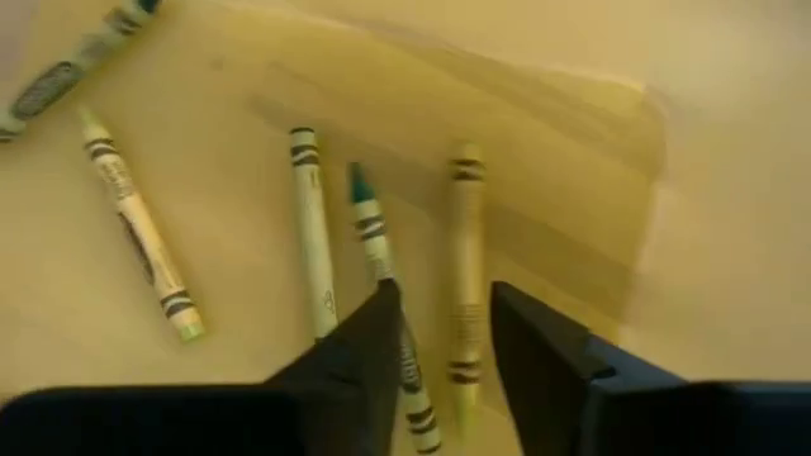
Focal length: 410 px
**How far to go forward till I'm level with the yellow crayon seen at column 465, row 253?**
2.6 centimetres along the approach axis.

